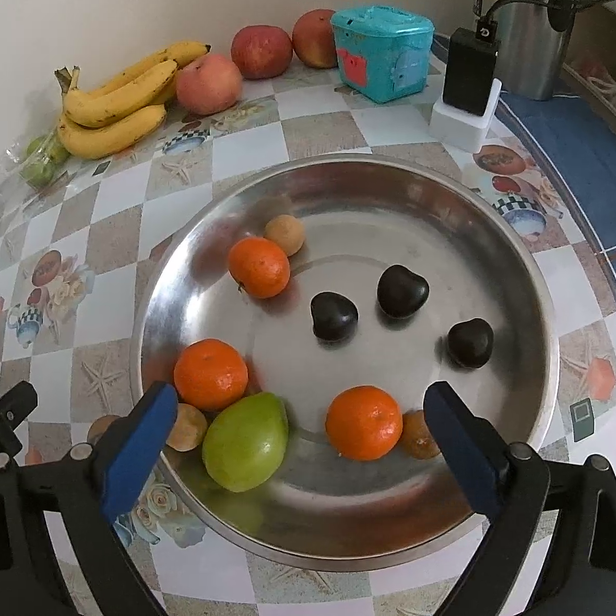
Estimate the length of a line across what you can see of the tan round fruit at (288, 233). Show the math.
Physical span ≈ 2.5 cm
Edge pixels: (271, 219), (303, 246)
Apparent span = √((303 - 271)² + (246 - 219)²) = 42 px
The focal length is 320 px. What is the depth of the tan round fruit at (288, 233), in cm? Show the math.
Depth = focal length × physical span / apparent span = 320 × 2.5 / 42 = 19.0 cm
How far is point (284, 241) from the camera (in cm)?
18.9
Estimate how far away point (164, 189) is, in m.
0.253
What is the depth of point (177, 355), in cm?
17.8
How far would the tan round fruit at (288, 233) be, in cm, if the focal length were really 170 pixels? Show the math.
Depth = focal length × physical span / apparent span = 170 × 2.5 / 42 = 10.1 cm
